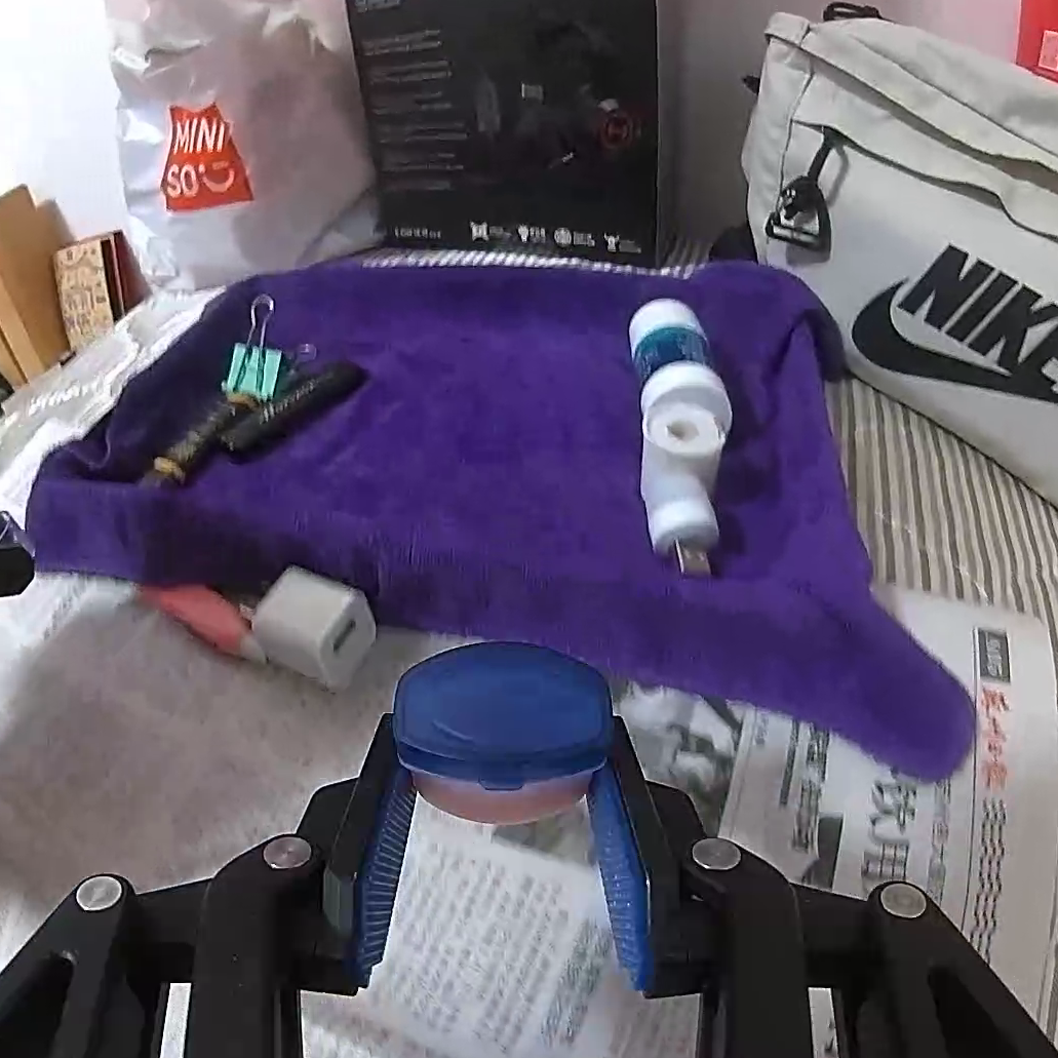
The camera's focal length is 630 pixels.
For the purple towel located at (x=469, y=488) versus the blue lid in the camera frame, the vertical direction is up.
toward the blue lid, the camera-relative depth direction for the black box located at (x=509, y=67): closer
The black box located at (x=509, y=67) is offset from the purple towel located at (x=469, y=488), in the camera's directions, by 0.02 m right, 0.29 m up and 0.06 m forward.
